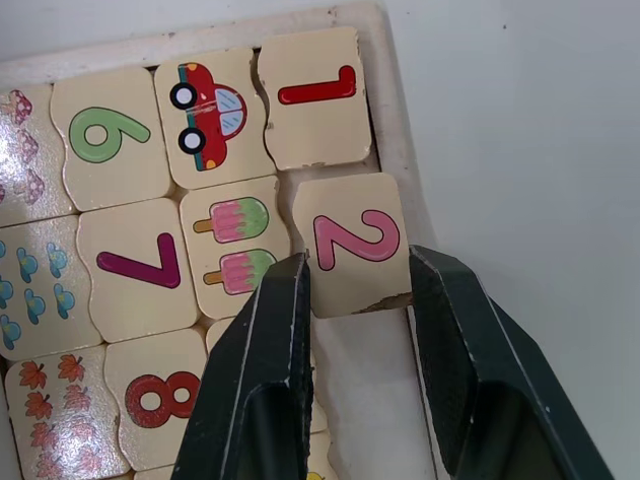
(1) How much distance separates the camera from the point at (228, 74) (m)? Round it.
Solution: 0.11 m
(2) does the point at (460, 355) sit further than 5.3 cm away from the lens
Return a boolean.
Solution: true
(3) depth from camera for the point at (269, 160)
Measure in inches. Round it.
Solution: 4 in
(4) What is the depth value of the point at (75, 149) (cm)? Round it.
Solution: 11 cm
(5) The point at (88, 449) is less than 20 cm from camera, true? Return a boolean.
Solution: true
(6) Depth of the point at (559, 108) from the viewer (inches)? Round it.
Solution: 5 in
